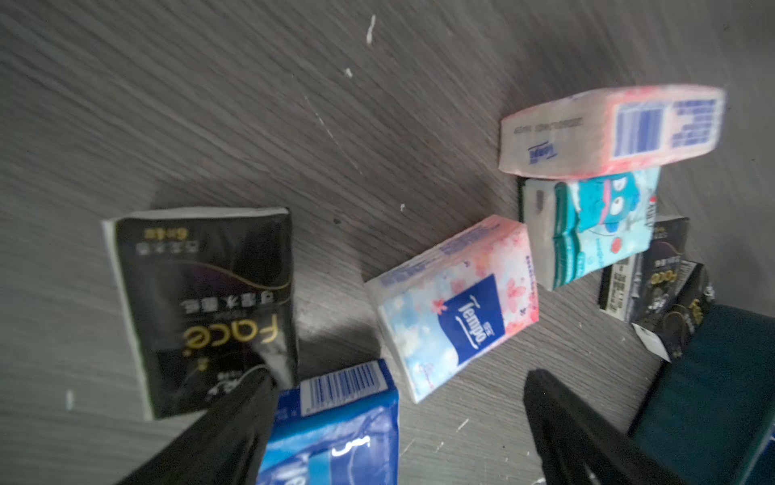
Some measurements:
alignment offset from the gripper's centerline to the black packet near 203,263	left 5.7 cm; up 4.4 cm
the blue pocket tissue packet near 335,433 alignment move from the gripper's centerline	left 2.3 cm; down 2.3 cm
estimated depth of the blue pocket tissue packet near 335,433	10.4 cm
